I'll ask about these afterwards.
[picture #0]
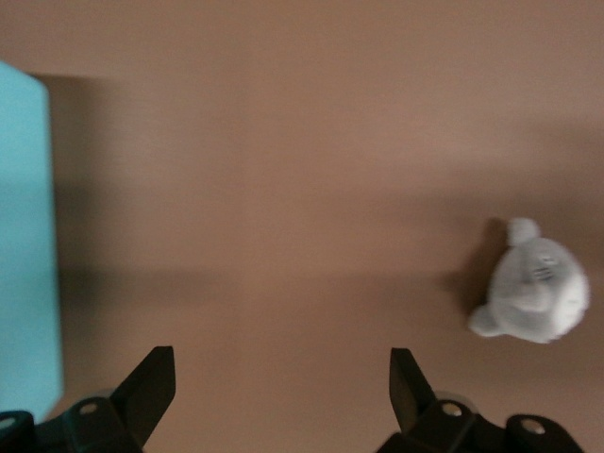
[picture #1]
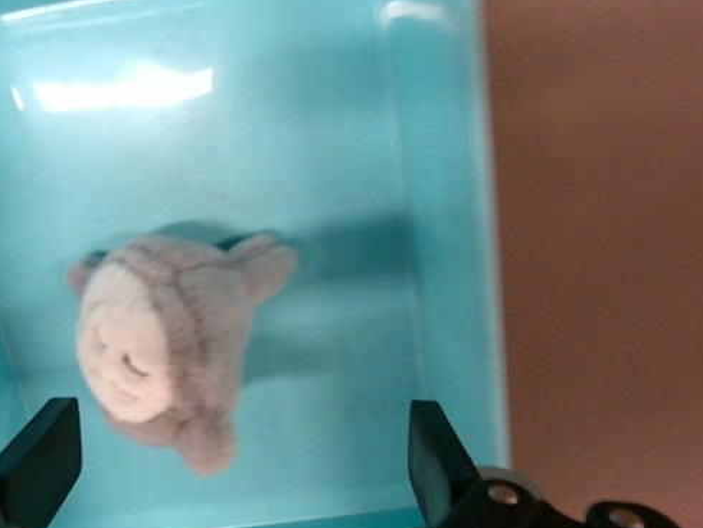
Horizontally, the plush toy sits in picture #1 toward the left.
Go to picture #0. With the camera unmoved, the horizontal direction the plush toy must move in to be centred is left.
